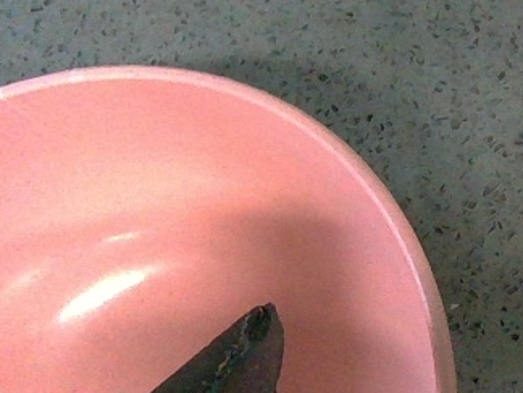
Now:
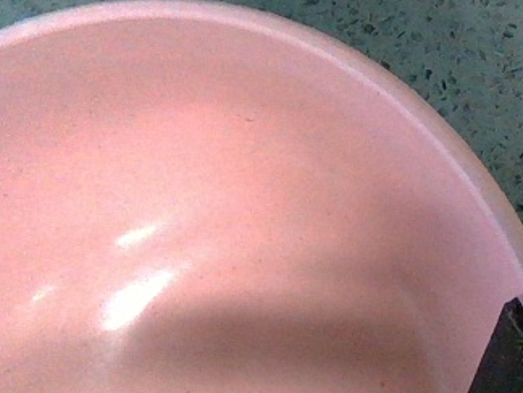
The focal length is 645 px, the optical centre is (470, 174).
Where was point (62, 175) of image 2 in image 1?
[53, 176]
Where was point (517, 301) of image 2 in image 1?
on the gripper
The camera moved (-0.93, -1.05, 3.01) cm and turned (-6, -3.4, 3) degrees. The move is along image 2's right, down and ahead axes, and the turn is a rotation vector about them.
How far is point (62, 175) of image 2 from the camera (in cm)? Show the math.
Match in image 1: (53, 176)
Lens distortion: too large to triangulate
Estimated depth: about 12.4 cm
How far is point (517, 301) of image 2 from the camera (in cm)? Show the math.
Match in image 1: it moves with the camera, so can't triangulate
Estimated depth: about 9.1 cm
